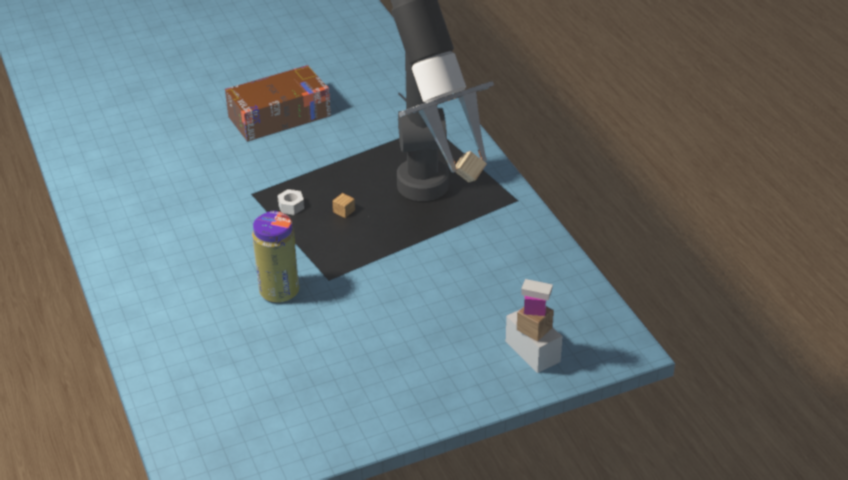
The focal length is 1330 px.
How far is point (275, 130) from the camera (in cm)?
242.5
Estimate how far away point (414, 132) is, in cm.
218.9
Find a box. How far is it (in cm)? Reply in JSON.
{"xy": [277, 103], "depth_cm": 239.3}
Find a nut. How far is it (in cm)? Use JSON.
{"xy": [291, 202], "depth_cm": 223.8}
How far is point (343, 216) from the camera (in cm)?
223.7
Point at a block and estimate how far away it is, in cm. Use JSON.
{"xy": [536, 289], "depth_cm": 189.3}
